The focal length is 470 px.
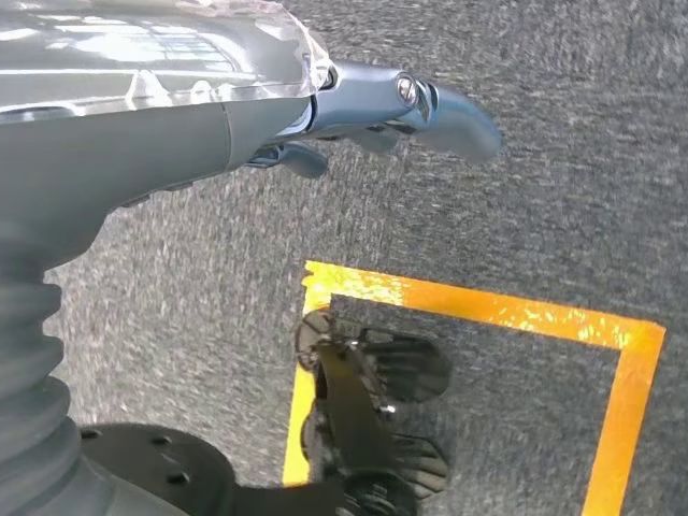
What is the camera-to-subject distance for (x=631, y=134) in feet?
1.387

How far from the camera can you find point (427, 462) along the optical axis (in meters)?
0.453

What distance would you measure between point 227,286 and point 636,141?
0.476 meters

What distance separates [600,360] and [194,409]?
0.462m

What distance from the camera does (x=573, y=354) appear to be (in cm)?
42.6

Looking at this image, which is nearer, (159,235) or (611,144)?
(611,144)

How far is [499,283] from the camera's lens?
45.9cm

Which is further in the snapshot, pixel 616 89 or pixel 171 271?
pixel 171 271

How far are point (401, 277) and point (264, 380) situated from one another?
20.2 cm

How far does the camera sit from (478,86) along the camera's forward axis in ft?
1.586

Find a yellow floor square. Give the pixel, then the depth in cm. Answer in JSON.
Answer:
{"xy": [483, 312], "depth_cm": 46.1}

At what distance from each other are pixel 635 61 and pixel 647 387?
0.311 meters

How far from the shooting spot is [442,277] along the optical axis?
48.1 centimetres

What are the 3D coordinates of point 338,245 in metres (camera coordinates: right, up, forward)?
(-0.006, 0.014, 0.531)

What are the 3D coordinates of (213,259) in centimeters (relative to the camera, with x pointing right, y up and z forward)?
(-16.2, -0.2, 59.4)

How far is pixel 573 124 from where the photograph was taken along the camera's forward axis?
1.456 feet

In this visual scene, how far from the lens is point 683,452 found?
38.5cm
